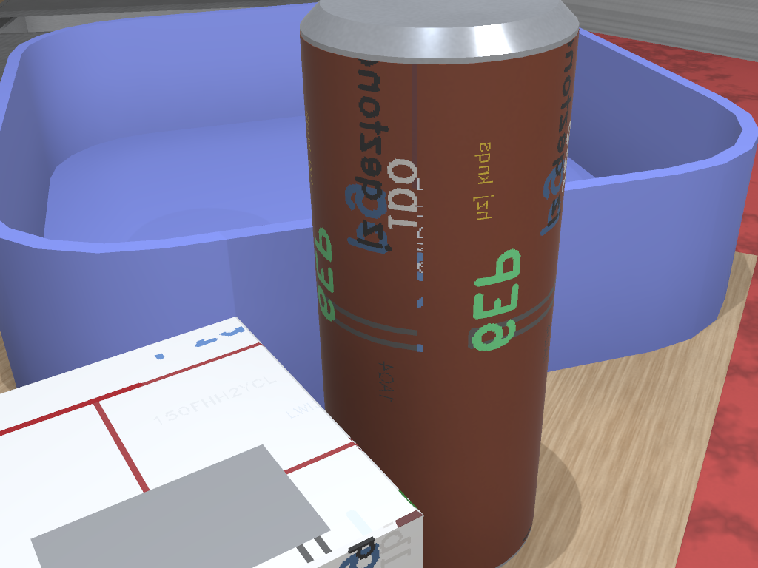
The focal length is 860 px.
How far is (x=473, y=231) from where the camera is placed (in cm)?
15.9

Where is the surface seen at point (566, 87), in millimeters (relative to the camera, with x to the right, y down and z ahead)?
(34, -36, 158)

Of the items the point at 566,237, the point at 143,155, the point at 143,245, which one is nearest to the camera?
the point at 143,245

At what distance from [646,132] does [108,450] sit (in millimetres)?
289

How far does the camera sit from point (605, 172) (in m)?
0.41

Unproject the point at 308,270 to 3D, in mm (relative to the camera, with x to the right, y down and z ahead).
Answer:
(-20, -4, 241)

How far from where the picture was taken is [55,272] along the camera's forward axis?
230 mm

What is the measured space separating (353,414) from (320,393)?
0.246 feet

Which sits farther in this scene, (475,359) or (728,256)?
(728,256)

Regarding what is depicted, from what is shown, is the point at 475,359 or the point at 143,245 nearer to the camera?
the point at 475,359

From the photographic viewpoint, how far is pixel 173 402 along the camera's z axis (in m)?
0.15

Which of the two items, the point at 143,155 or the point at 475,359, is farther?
the point at 143,155

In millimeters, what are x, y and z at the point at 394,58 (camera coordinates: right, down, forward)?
(3, -38, 144)

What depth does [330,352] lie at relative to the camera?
0.619 ft

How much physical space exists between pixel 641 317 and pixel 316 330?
0.362ft

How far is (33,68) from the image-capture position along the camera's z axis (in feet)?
1.36

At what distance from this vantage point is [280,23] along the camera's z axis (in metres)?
0.47

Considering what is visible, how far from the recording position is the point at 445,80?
14.4cm

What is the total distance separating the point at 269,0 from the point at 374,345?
1575 mm

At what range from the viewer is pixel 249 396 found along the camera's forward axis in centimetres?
15.6

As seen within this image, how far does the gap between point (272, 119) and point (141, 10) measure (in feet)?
4.13

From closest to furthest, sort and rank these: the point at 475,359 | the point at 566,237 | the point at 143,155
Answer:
the point at 475,359, the point at 566,237, the point at 143,155

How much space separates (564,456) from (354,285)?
0.11 meters
